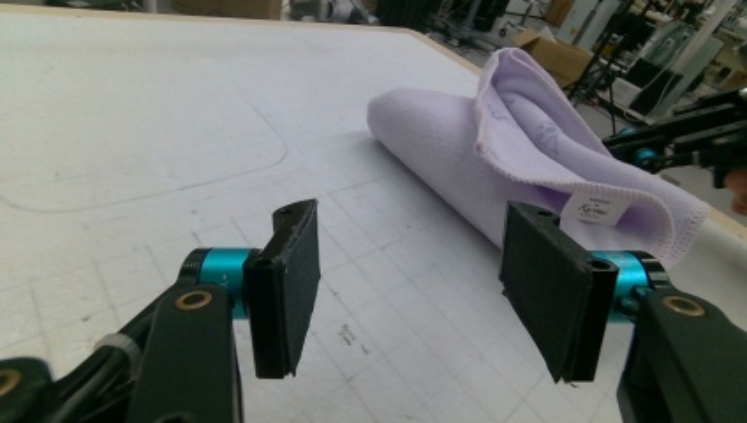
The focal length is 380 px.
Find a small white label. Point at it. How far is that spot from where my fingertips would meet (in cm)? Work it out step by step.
Where the fingertips would meet: pixel (406, 236), depth ≈ 11.4 cm
Small white label: pixel (589, 207), depth ≈ 19.8 cm
Forward = object depth − fingertip depth = 19.8 − 11.4 = 8.4 cm
Right of the fingertips ≈ 10.2 cm
Down from the fingertips ≈ -1.0 cm
Total distance = √(forward² + right² + down²) = √(8.4² + 10.2² + (-1.0)²) = 13.3 cm
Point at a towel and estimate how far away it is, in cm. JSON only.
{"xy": [501, 147], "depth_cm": 21.2}
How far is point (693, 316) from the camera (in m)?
0.062
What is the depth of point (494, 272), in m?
0.216
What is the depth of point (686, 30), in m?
2.681
